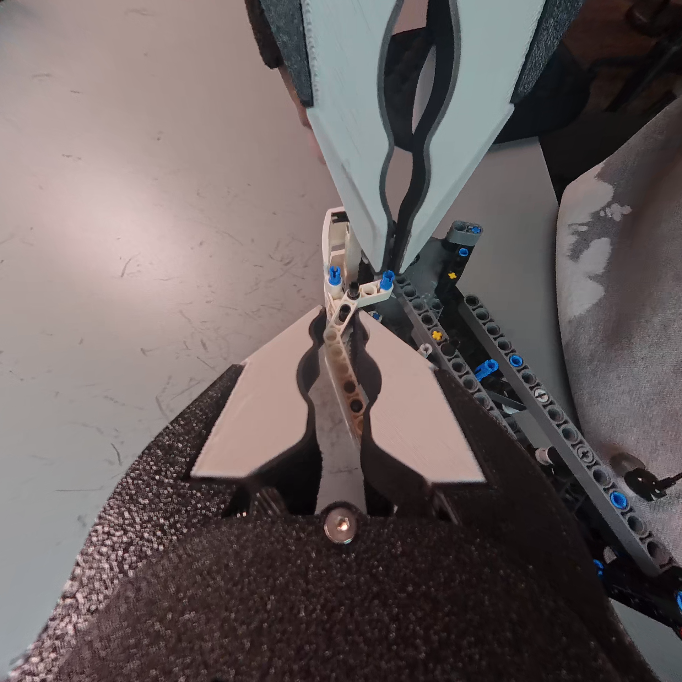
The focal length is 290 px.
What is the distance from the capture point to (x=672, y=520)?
0.422 ft

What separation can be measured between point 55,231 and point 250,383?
9.34 inches

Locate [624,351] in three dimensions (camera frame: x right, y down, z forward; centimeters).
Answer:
(14.9, 0.5, 15.0)

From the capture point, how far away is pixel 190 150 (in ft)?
0.769

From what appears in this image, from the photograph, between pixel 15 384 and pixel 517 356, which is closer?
pixel 517 356

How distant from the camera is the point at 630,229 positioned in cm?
17.3

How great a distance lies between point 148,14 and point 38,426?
0.391 metres

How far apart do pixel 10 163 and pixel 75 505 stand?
0.882ft

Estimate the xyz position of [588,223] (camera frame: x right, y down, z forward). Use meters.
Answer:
(0.165, -0.078, 0.191)

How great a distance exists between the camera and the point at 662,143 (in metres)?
0.176

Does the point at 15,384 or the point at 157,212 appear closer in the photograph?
the point at 15,384

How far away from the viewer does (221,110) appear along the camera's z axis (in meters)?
0.248

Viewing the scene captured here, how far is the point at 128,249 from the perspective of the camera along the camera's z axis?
20.6 centimetres

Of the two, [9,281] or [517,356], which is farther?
[9,281]

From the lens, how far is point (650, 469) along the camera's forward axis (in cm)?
13.7

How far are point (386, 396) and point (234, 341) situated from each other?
13.3cm

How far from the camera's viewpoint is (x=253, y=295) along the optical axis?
197 mm

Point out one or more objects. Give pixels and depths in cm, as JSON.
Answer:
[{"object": "white perforated Technic beam", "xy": [345, 376], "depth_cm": 11.9}]
